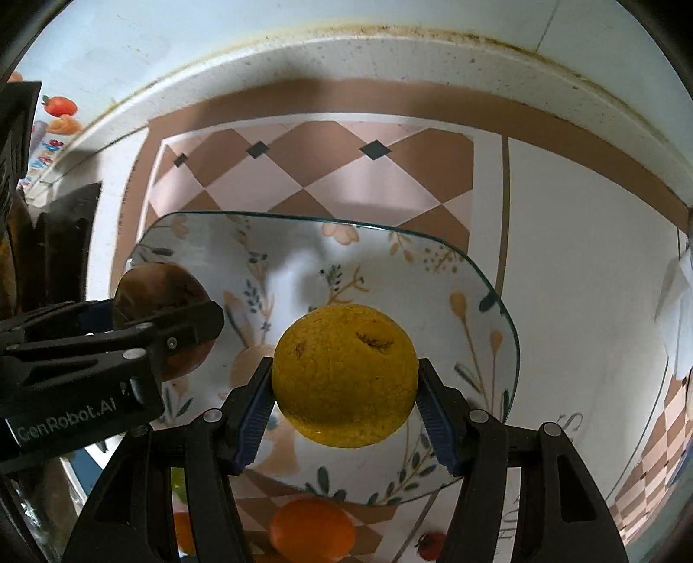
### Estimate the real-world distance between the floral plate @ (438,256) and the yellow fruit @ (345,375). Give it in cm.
7.1 cm

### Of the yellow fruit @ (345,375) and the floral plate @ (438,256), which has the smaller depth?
the yellow fruit

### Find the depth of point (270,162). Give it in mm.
161 mm

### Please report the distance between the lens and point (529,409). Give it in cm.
13.2 cm

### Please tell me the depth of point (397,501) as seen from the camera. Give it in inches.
4.8 in

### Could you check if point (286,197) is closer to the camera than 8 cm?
no

